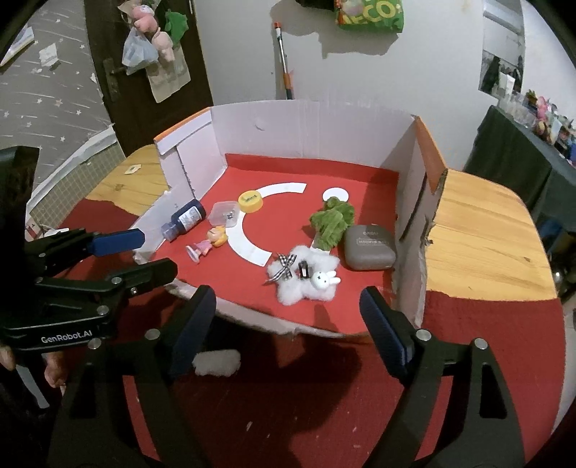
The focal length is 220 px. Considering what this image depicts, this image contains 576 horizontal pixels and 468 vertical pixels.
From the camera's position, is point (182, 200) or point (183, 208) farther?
point (182, 200)

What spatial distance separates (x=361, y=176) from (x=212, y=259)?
8.21 inches

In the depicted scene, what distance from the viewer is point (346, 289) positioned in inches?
7.16

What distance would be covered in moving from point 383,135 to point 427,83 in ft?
3.639

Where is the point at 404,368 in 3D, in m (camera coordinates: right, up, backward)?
(0.044, -0.050, -0.060)

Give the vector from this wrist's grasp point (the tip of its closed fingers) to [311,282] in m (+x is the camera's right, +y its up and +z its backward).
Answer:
(0.020, -0.006, -0.044)

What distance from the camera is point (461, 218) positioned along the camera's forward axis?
9.12 inches

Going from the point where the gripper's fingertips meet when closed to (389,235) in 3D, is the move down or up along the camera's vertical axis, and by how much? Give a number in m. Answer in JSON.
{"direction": "up", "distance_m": 0.031}

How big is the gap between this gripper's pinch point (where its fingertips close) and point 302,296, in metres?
0.050

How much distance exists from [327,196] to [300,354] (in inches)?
7.42

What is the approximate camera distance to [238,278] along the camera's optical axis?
203mm

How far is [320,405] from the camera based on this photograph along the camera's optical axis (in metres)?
0.124

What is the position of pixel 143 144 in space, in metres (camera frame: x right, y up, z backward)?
(-0.844, 0.507, -1.067)

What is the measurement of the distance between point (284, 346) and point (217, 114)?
301 millimetres

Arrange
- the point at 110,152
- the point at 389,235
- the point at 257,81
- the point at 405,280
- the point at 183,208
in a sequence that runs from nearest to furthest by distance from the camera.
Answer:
the point at 405,280, the point at 389,235, the point at 183,208, the point at 110,152, the point at 257,81

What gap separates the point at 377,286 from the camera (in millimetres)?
178

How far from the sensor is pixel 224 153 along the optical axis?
0.328 meters

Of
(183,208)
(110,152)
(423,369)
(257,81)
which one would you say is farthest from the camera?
(257,81)

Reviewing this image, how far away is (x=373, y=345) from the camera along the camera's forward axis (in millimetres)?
150

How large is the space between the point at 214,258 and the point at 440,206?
0.968 ft

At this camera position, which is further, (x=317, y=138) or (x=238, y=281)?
(x=317, y=138)

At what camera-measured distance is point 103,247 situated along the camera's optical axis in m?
0.148

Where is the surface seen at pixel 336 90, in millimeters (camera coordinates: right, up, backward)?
(306, 816, -1098)

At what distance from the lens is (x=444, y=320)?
14.4 centimetres

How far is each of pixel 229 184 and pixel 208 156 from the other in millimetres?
54

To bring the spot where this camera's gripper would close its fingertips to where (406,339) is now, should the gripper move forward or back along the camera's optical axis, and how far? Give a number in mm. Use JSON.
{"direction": "back", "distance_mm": 61}

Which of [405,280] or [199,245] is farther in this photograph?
[199,245]
